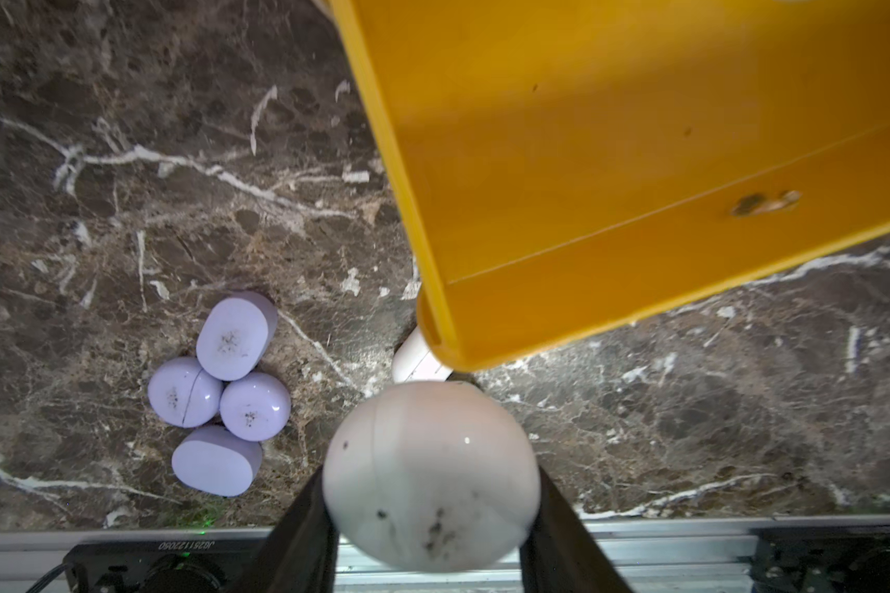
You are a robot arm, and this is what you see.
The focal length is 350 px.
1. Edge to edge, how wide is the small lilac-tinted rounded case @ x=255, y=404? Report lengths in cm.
5.0 cm
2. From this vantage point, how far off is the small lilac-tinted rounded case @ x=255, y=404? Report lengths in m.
0.250 m
